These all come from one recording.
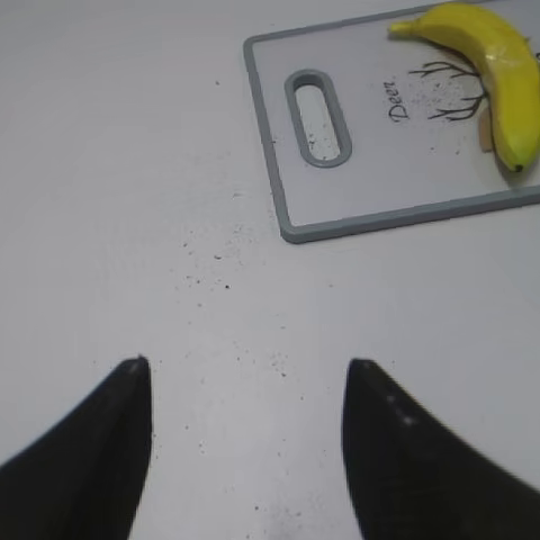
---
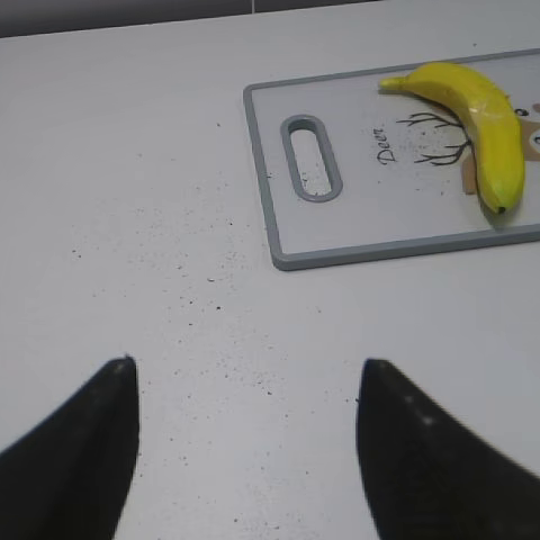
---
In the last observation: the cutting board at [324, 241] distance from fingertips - 0.309 m
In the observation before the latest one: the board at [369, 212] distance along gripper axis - 0.282 m
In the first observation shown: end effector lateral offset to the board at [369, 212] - right 0.091 m
